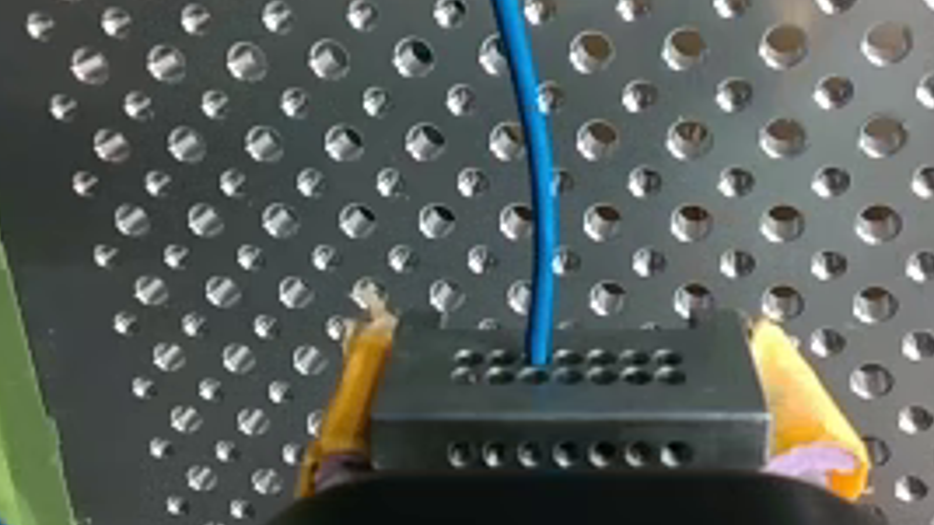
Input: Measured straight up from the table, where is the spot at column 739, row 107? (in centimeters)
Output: 0.0 centimeters.
